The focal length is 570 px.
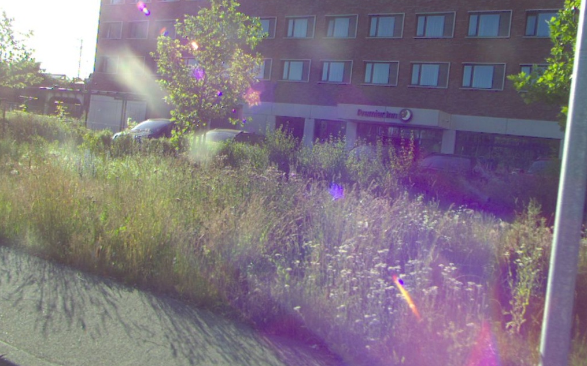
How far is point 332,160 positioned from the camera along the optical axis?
13.5 meters

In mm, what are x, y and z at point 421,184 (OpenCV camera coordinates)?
(2874, 17, 12969)

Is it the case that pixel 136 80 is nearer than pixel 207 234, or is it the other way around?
pixel 207 234

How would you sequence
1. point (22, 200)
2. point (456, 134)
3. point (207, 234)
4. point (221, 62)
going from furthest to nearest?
point (456, 134), point (221, 62), point (22, 200), point (207, 234)

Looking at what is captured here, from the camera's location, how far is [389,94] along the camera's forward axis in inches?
1459

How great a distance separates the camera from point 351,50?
126 ft

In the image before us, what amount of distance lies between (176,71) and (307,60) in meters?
26.8

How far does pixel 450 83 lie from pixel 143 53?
2649cm

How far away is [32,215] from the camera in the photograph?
21.9 feet

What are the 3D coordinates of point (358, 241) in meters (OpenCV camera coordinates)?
(0.65, 0.55, 5.76)

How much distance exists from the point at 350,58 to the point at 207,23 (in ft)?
78.5

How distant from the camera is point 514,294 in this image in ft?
21.2

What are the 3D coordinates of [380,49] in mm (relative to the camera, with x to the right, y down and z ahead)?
(5718, -8444, 37405)

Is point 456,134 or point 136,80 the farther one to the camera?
point 136,80

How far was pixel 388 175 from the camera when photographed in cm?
1289

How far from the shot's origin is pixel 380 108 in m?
34.7

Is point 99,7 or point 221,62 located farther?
point 99,7

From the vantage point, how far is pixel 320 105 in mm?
39610

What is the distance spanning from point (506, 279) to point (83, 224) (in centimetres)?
509

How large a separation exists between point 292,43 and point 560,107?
3151cm

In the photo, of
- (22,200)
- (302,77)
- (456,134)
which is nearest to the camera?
(22,200)

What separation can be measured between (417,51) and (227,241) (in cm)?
3293

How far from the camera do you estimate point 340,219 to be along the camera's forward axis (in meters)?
5.91
